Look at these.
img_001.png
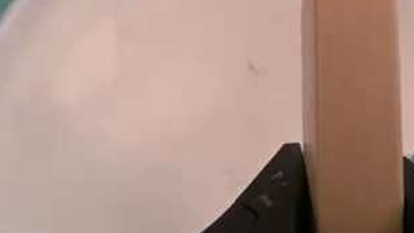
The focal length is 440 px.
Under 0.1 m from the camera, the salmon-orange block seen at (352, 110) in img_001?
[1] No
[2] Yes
2
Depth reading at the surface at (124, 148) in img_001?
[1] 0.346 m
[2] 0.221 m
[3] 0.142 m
2
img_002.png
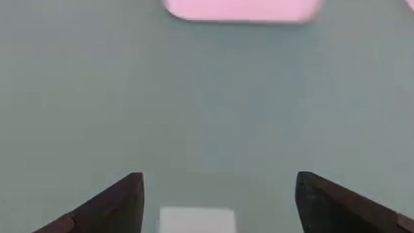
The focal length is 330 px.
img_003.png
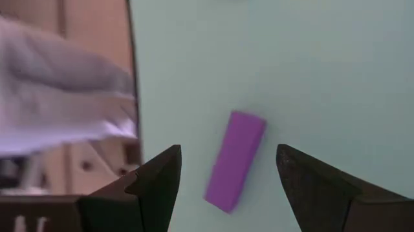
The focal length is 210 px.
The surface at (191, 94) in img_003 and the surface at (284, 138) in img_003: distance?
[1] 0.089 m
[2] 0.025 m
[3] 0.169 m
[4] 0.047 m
1
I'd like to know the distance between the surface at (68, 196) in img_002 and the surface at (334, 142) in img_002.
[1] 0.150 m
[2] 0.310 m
1
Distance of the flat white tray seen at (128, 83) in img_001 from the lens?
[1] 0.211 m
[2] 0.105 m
1
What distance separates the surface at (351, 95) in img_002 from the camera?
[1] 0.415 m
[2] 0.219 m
2
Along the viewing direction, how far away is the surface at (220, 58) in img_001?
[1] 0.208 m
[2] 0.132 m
1
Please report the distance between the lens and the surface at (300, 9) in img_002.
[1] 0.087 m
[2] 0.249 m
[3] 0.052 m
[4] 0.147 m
2
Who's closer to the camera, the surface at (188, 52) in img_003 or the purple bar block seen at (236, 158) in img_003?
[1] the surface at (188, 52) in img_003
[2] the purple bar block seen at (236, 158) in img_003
2
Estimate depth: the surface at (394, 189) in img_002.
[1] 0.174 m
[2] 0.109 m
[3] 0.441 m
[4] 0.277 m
1
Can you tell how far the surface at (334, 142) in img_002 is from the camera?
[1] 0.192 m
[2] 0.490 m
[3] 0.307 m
1
